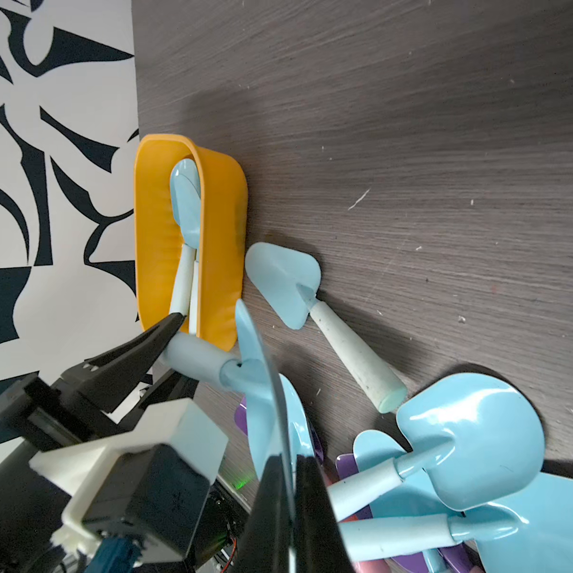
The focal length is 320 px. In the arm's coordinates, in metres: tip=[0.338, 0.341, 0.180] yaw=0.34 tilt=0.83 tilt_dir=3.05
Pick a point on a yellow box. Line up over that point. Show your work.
Yellow box: at (161, 150)
Spot straight below the gripper: (478, 345)
Error right in the image ≈ -0.322 m
Error up in the image ≈ 0.156 m
Image right, in the arm's axes = (cos(yaw), sin(yaw)) = (cos(0.34), sin(0.34)) = (0.943, 0.333)
Image up, in the arm's axes = (-sin(yaw), cos(yaw)) = (-0.333, 0.943)
Move = error right × image right + error up × image up = -0.322 × (0.943, 0.333) + 0.156 × (-0.333, 0.943) = (-0.356, 0.040) m
Goal = tip + move = (0.338, 0.341) + (-0.356, 0.040) = (-0.018, 0.381) m
Length of the move = √((-0.356)² + 0.040²) = 0.358 m
Lined up to begin with (within 0.02 m)? 0.358 ≥ 0.02, so no
